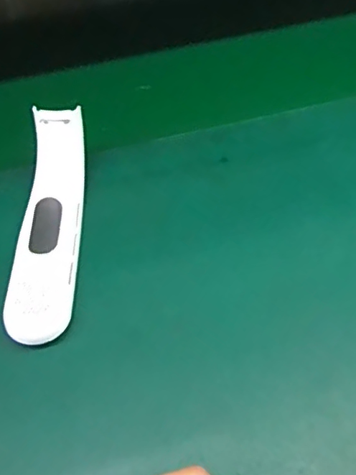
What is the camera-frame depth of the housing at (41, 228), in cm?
43.9
